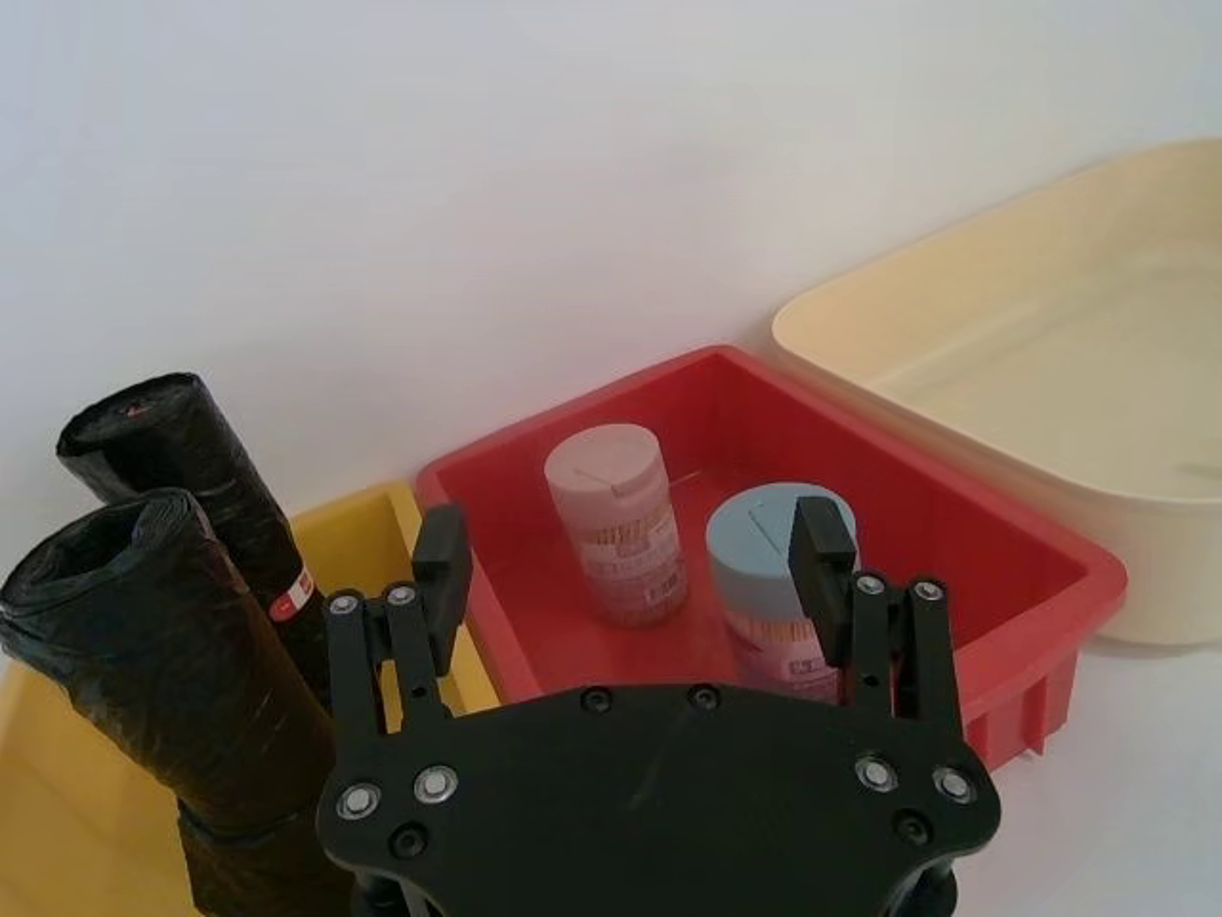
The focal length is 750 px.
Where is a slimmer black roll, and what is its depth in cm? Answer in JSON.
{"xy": [193, 459], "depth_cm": 25.8}
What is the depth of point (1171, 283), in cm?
49.7
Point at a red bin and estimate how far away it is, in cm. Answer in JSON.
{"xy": [1032, 554], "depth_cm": 25.3}
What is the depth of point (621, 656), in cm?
33.4
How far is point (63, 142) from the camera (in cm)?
26.6
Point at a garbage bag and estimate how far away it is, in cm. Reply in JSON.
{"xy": [163, 669], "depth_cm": 18.6}
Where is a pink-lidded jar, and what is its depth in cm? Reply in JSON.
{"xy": [611, 516], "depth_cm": 31.0}
